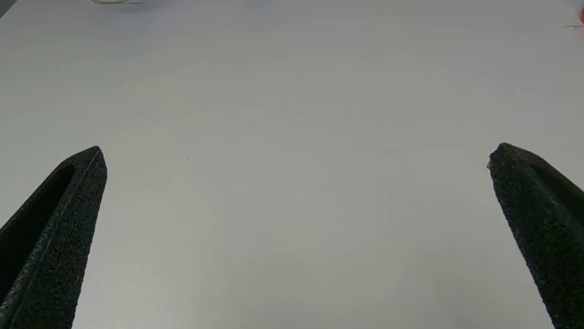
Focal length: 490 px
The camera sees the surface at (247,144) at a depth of 331 millimeters.
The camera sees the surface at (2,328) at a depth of 69 millimeters.
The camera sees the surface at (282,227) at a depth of 275 millimeters.
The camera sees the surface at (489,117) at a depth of 355 millimeters.
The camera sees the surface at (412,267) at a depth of 255 millimeters.
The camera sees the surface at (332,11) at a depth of 488 millimeters.
